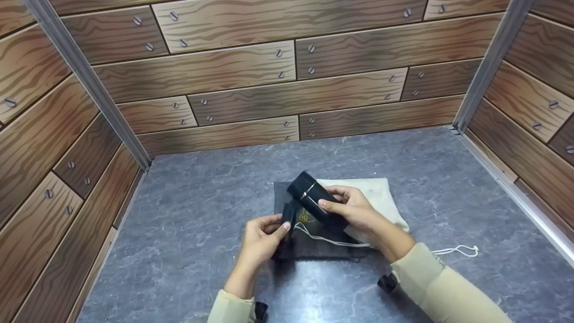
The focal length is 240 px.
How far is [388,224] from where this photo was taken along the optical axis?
47.1 cm

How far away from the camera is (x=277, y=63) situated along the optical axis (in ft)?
2.377

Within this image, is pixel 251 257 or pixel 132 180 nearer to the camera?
pixel 251 257

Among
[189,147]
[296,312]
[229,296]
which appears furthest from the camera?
[189,147]

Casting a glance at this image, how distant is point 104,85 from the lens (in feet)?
2.396

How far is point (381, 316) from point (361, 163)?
1.416ft

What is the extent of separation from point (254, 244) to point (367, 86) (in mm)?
614

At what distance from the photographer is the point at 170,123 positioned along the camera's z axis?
2.764ft

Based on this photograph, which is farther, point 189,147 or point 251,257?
point 189,147

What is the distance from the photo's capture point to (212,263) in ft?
2.011

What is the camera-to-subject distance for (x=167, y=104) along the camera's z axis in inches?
31.34

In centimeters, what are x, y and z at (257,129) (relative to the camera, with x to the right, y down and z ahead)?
(-7.3, -9.9, 89.0)

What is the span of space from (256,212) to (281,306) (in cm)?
25.0

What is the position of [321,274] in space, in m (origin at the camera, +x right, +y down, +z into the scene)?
(0.101, 0.275, 0.567)

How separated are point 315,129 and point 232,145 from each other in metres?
0.315

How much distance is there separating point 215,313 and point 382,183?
50.9 cm

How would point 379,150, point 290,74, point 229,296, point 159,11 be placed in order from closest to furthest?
point 229,296
point 159,11
point 290,74
point 379,150

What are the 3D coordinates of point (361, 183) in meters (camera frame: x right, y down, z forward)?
(0.226, 0.075, 0.662)

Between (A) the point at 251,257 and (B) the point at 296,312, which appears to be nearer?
(A) the point at 251,257

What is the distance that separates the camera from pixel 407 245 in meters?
0.454

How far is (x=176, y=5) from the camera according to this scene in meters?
0.609

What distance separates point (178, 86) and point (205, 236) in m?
0.460

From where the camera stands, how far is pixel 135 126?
85.4cm
